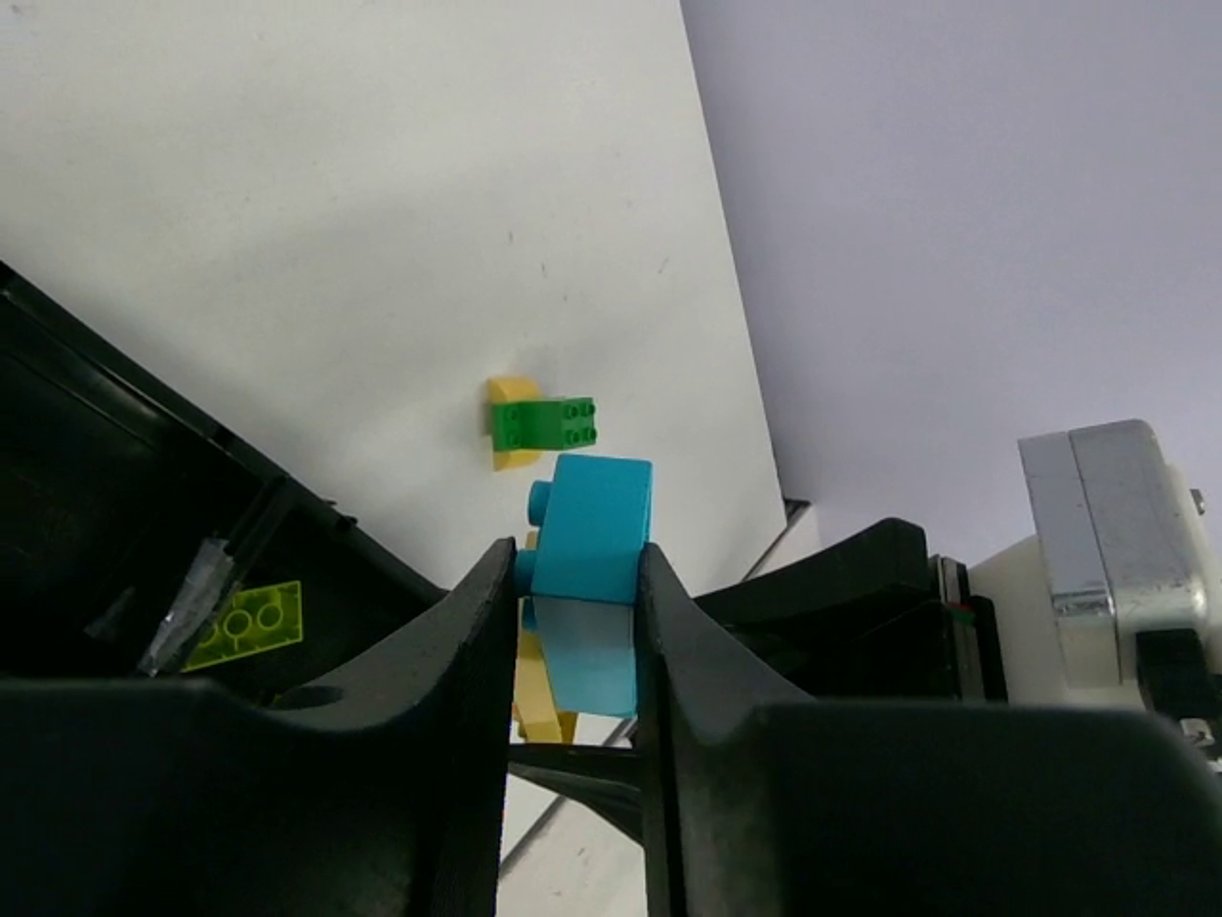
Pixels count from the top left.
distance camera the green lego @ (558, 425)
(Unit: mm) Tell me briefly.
Roughly 469 millimeters.
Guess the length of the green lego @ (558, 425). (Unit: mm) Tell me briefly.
63 millimeters.
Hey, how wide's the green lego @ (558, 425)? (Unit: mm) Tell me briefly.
Probably around 30 millimeters.
